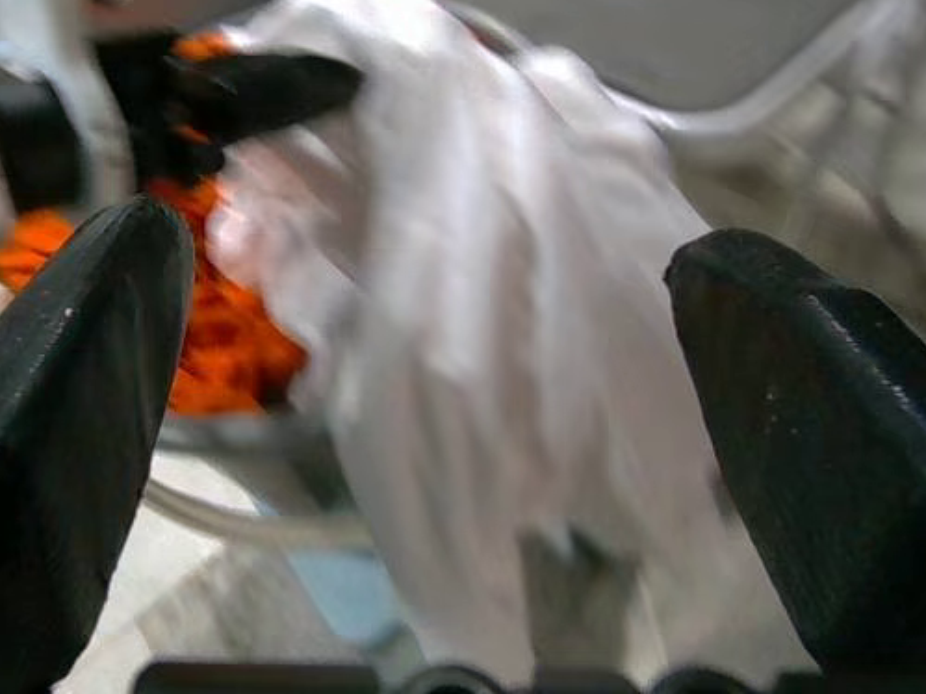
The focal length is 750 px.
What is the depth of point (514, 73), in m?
0.324
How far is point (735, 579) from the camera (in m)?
0.758
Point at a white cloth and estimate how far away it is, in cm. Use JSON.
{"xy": [464, 238], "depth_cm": 30.4}
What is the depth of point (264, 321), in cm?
39.5
